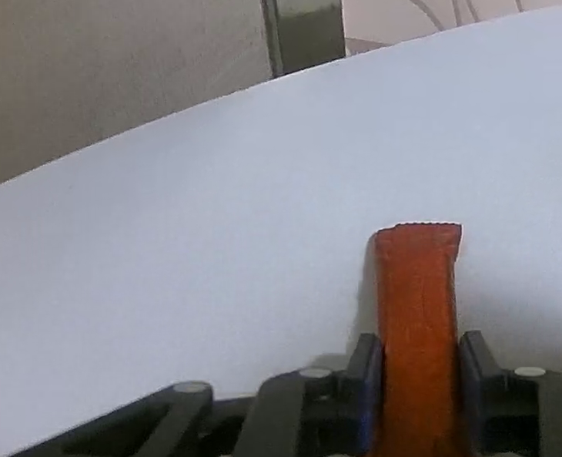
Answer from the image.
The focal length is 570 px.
Question: Is the point at [521, 287] nearer the camera than the point at [97, 9] is?
Answer: yes

Question: I want to know how far the point at [457, 138] is from the camera. [cm]
Answer: 26.0 cm

Question: the point at [485, 315] vs the point at [335, 31], which is further away
Answer: the point at [335, 31]

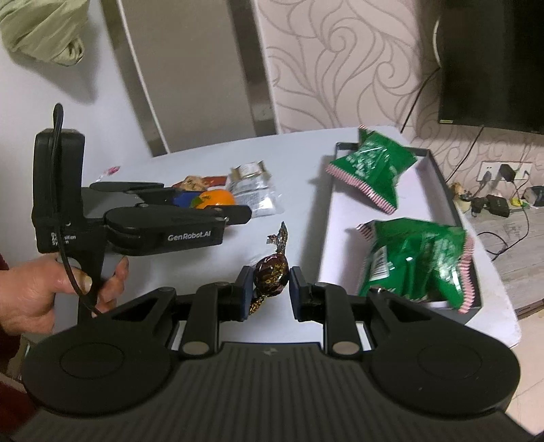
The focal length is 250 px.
Question: Is the point at [430, 360] nearer the camera than the point at [158, 325] is?
Answer: yes

Question: I want to know how far the point at [302, 196] is from the camera. [cm]
Answer: 38.7 cm

Question: the point at [95, 270] vs the point at [368, 248], which is further away
Answer: the point at [368, 248]

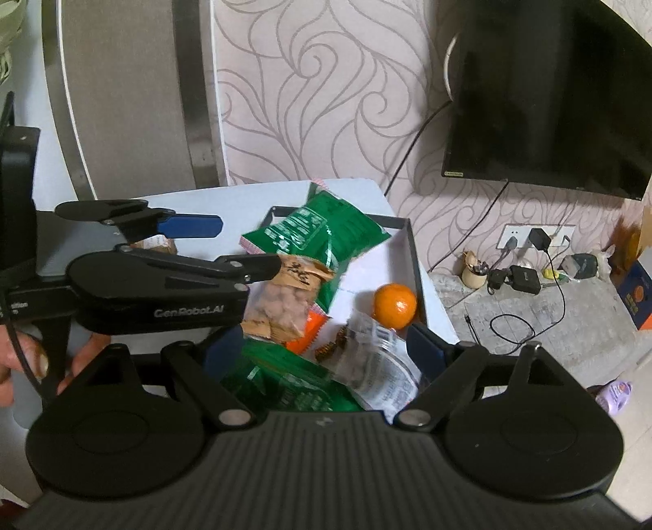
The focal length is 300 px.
Question: Is the point at [553, 82] nearer the camera than the point at [296, 249] is?
Answer: no

Question: I want to know how far the point at [454, 489] is from the camera. [cm]
Answer: 3.5 cm

Question: the point at [420, 416] vs the point at [505, 144], which is further away
Answer: the point at [505, 144]

